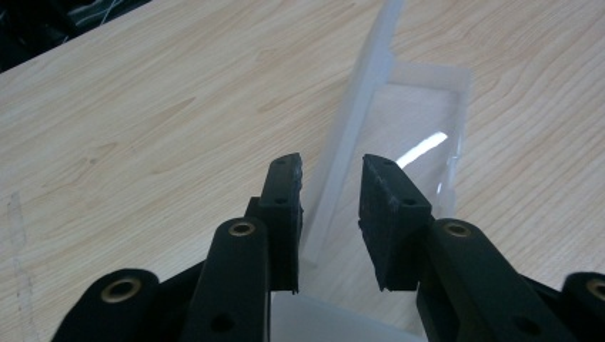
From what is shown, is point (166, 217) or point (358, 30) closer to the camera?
point (166, 217)

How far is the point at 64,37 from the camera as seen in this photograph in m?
1.34

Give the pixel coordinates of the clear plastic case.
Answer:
[421,136]

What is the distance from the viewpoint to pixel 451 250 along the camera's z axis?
0.212ft

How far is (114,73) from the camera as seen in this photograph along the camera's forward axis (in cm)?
29.6

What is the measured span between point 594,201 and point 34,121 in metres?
0.42

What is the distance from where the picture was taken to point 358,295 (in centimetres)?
16.1

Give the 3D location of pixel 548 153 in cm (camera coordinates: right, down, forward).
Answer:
(14.7, -1.1, 18.4)

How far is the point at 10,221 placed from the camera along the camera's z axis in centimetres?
22.2

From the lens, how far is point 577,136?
187 millimetres

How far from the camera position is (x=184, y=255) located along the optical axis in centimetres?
18.7

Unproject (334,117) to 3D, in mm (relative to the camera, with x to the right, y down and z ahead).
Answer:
(23, -39, 223)

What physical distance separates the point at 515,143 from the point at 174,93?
0.26 m

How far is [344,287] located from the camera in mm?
164

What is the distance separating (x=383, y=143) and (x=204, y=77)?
6.53 inches

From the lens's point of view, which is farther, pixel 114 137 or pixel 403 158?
pixel 114 137

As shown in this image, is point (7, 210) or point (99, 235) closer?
point (99, 235)
